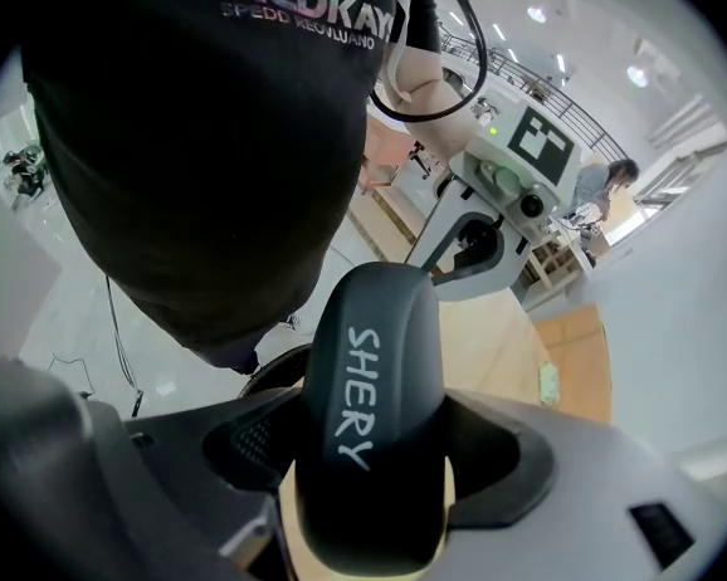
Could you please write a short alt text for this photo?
A fisheye view from a gripper holding a dark object, with a person in a black top standing close by in a bright indoor workspace.
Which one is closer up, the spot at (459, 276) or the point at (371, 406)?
point at (371, 406)
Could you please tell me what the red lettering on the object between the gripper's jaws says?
The lettering is white, and it says "SHERY".
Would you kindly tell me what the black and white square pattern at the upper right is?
A printed fiducial-style marker
